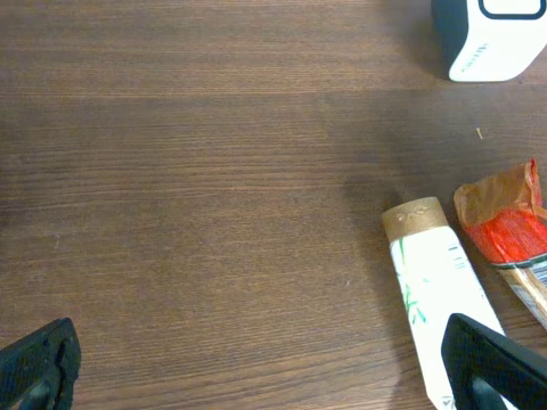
closer one? the spot at (x=301, y=160) / the spot at (x=72, y=251)
The spot at (x=72, y=251)

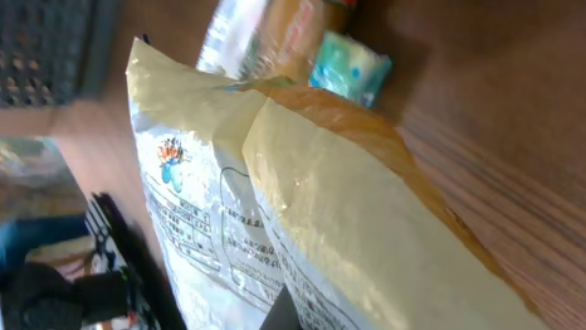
closer one? the spot at (x=449, y=19) / the spot at (x=327, y=319)
The spot at (x=327, y=319)

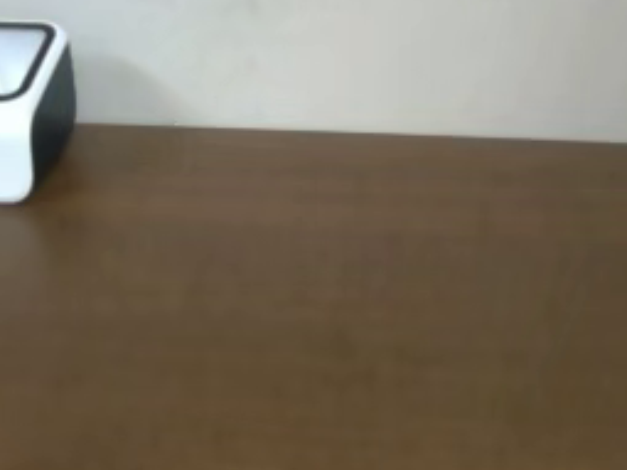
closer one? the spot at (x=74, y=358) / the spot at (x=611, y=50)
The spot at (x=74, y=358)

